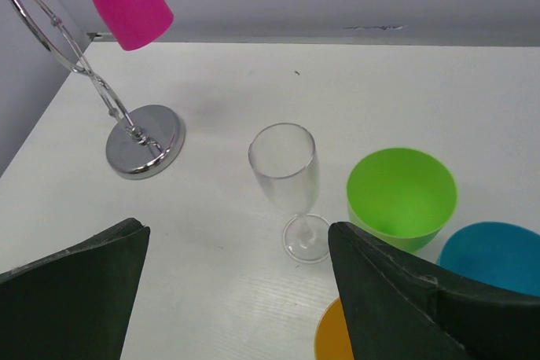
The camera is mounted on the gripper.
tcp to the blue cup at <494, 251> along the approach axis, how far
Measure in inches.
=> 2.0
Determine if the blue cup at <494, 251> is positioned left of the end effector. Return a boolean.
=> false
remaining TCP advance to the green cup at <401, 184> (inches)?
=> 4.6
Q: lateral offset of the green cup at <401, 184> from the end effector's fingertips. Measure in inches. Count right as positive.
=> 5.8
